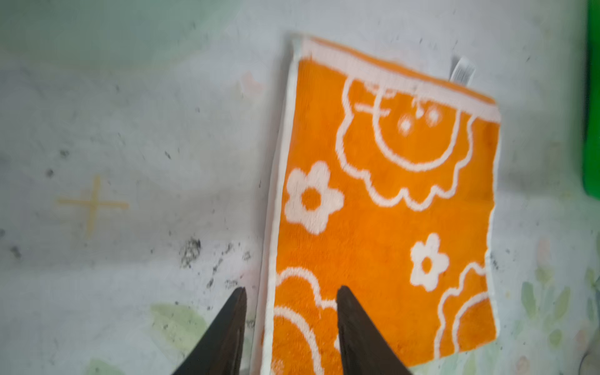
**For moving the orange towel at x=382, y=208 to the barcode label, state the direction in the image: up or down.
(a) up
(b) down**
a

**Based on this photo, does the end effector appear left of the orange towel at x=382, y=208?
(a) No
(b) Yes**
b

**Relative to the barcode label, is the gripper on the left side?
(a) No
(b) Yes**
b

